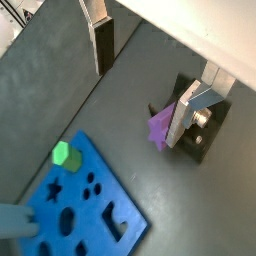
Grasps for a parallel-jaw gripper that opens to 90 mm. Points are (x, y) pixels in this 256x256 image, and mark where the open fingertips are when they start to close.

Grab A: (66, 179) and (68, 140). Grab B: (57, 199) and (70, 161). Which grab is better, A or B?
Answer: A

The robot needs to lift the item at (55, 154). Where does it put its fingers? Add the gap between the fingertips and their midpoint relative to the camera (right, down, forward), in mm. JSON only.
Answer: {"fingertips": [[63, 174], [76, 142]], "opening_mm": 59, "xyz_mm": [-122, 49, 346]}

